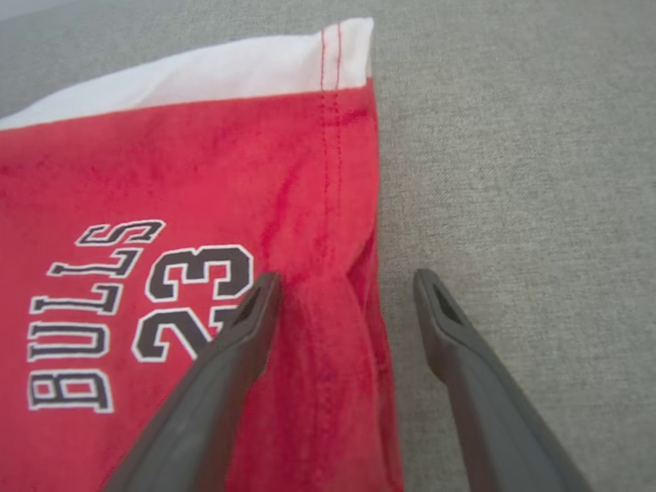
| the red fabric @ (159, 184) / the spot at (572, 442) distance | 16 cm |
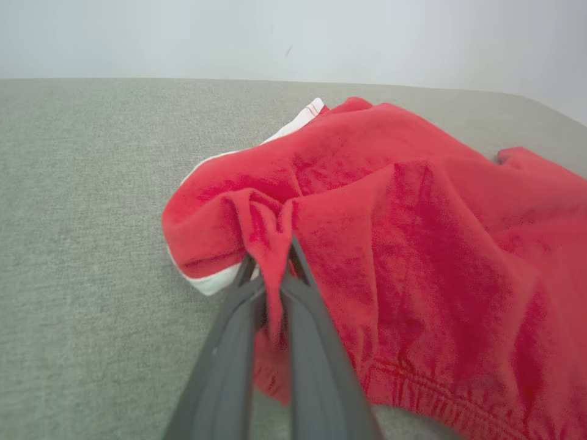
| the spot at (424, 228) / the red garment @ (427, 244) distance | 1 cm |
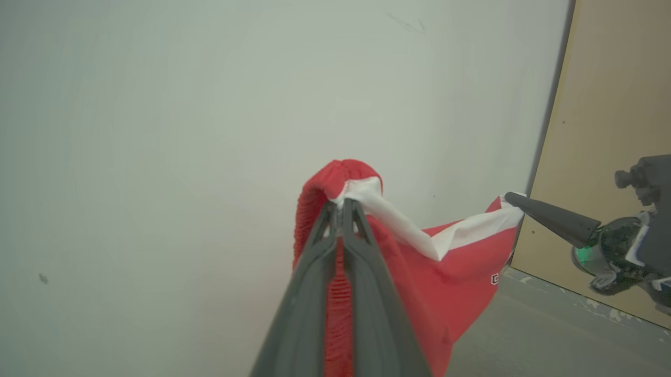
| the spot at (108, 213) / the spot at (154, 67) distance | 14 cm |
